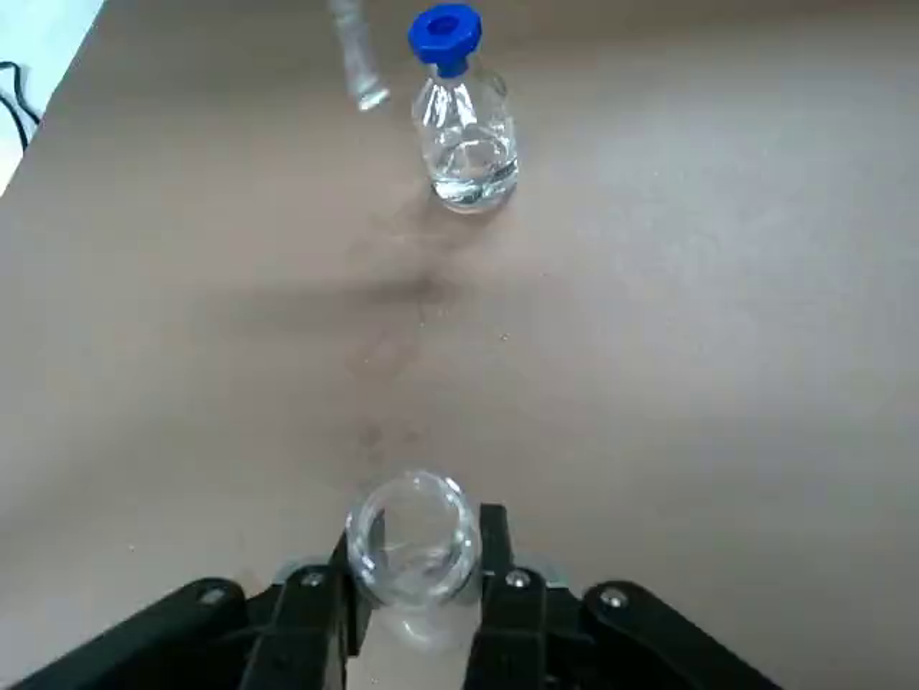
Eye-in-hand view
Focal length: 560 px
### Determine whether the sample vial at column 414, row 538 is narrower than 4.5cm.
Yes

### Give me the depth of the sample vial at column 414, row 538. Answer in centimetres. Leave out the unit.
12.4

